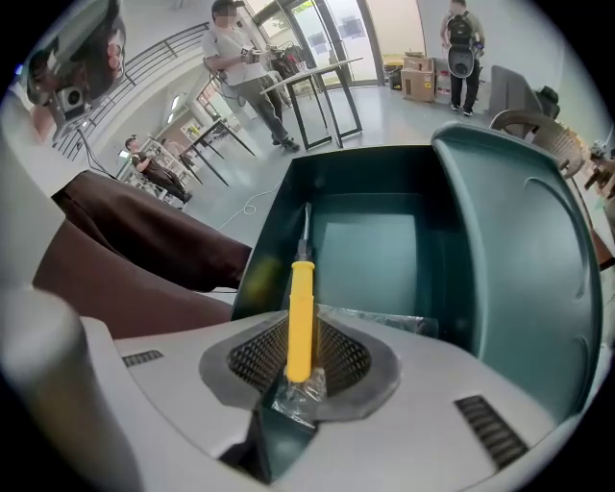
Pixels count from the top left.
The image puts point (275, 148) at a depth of 190 cm.
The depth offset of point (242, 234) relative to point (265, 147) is -69 cm.
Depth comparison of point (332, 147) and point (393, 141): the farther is point (332, 147).
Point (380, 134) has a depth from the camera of 129 cm.
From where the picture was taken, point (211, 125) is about 140 cm away.
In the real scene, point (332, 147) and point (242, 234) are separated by 135 cm, point to point.
